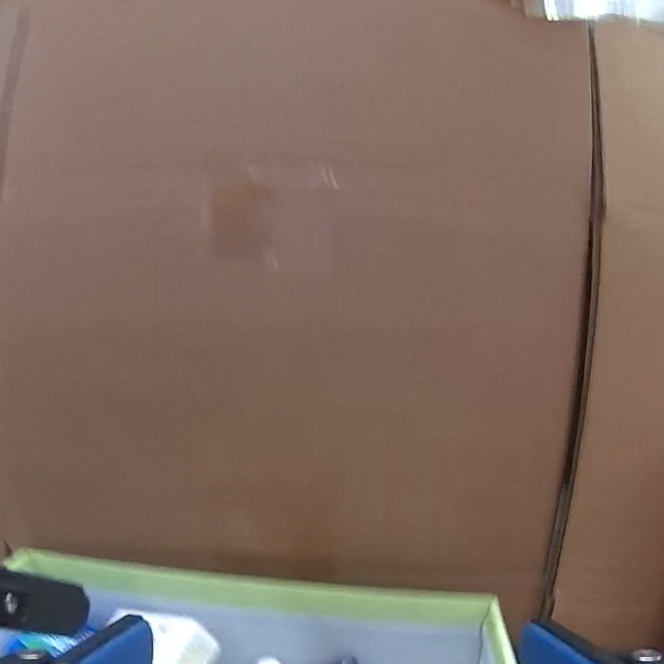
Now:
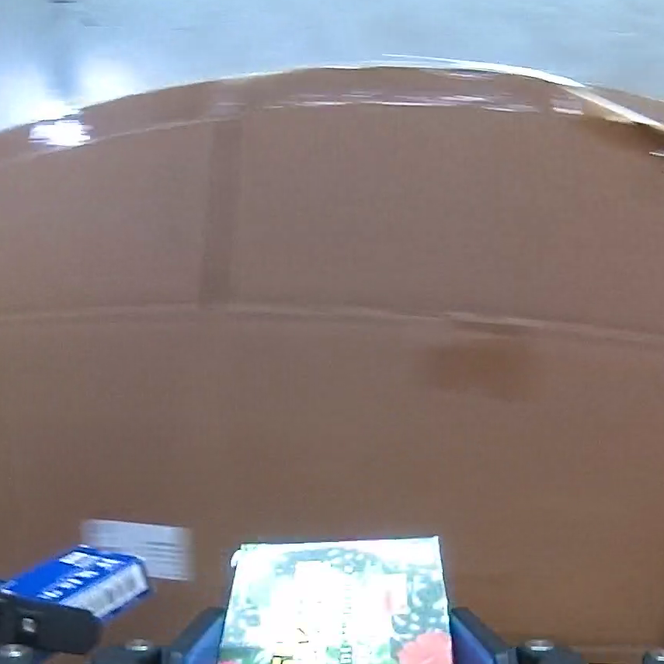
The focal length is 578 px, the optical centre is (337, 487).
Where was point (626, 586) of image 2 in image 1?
[482, 495]
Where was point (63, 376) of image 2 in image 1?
out of view
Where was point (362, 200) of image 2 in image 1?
[154, 63]
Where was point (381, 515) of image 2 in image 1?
[172, 412]
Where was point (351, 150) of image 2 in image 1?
[148, 15]
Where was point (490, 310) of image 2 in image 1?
[292, 164]
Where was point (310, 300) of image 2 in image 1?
[92, 174]
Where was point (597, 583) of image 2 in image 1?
[444, 491]
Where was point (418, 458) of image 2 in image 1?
[210, 341]
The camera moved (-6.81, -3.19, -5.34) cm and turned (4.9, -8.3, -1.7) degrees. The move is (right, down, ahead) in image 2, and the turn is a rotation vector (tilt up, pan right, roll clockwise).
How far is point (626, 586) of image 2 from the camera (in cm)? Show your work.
In image 1: (482, 495)
Lens distortion: too large to triangulate
Estimated depth ≈ 33.0 cm
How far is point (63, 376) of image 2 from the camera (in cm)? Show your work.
In image 1: out of view, so can't triangulate
Estimated depth ≈ 37.2 cm
